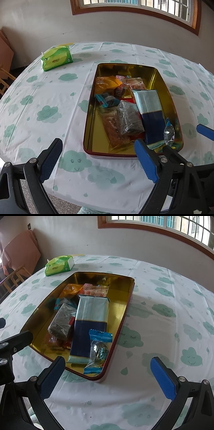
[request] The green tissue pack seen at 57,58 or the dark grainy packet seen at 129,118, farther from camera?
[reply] The green tissue pack.
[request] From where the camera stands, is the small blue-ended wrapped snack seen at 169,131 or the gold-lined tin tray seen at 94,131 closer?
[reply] The small blue-ended wrapped snack.
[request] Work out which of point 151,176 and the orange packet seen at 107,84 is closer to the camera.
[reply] Point 151,176.
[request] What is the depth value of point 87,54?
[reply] 16.3 inches.
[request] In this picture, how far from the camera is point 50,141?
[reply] 7.4 inches.
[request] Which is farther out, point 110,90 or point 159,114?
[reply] Point 110,90.
